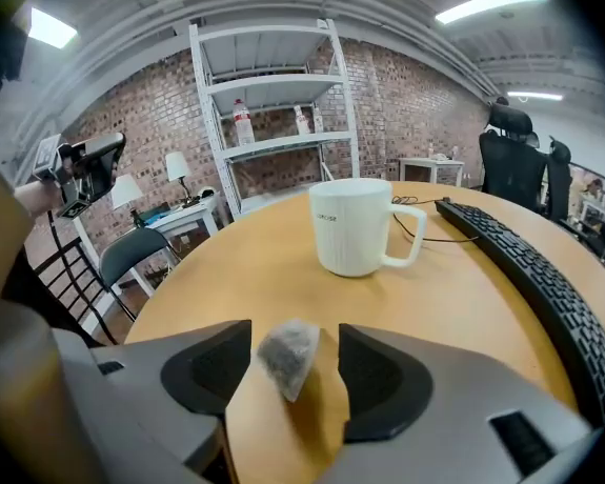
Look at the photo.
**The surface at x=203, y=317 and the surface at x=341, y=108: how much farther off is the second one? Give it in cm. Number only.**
124.8

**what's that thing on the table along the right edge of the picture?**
it's a black computer keyboard.

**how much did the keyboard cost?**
can't tell from the photo

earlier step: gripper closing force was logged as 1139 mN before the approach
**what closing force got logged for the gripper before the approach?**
1139 mN

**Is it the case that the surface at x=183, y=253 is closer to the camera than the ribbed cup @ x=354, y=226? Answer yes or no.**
no

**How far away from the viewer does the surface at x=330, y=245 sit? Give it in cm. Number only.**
16.8

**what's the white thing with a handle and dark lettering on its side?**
a mug

